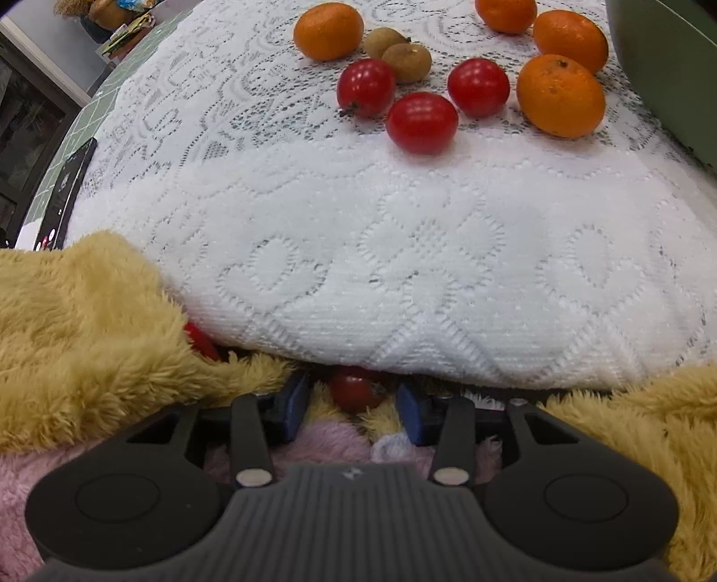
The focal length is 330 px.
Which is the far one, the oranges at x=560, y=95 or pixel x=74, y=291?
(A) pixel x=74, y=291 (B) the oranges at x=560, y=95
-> A
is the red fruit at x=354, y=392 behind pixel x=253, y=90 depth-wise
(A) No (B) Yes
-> A
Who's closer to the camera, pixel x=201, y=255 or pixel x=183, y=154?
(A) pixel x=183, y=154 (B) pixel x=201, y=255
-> B
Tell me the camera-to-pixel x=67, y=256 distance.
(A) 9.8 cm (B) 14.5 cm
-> B
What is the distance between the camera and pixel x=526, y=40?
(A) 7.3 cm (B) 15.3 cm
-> B
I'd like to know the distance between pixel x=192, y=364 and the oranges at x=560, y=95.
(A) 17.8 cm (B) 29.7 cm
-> A
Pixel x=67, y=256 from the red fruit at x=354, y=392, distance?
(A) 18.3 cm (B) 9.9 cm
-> A
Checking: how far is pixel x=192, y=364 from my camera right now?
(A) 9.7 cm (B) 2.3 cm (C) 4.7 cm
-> A
